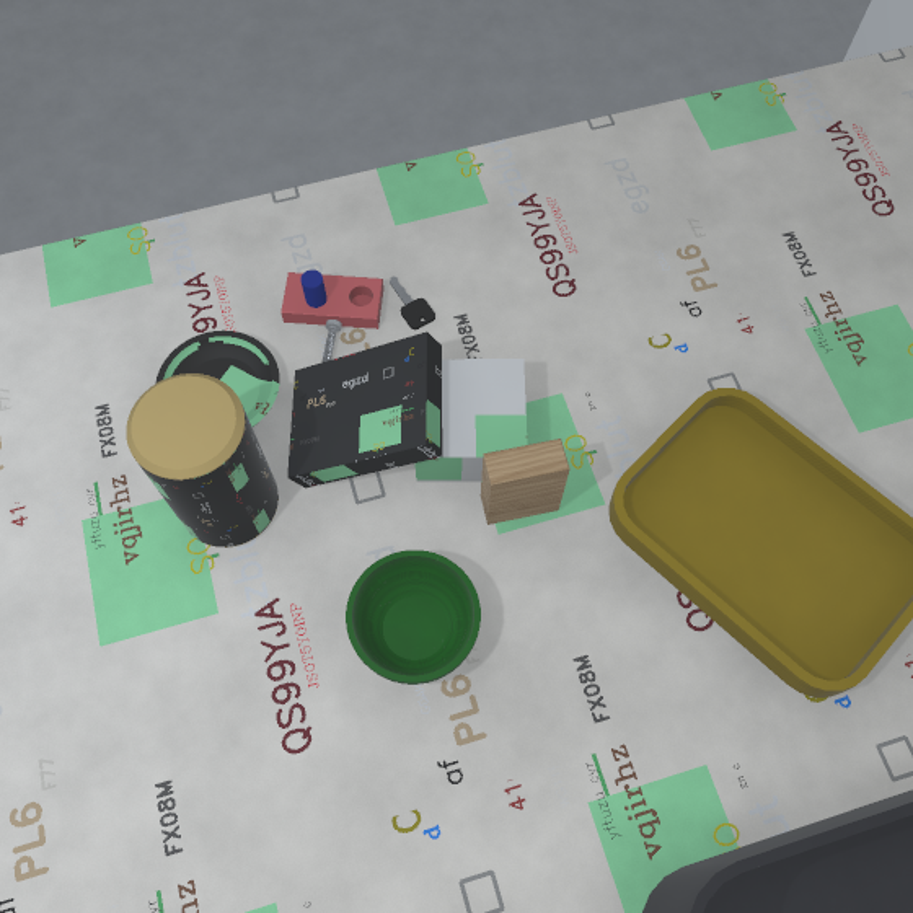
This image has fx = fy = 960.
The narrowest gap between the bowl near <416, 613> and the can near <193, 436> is 7.9 centimeters.
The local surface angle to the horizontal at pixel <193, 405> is 0°.
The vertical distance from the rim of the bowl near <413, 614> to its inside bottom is 3.2 centimeters.
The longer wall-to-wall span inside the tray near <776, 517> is 17.8 centimeters.
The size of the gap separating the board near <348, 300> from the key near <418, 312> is 0.5 centimeters.
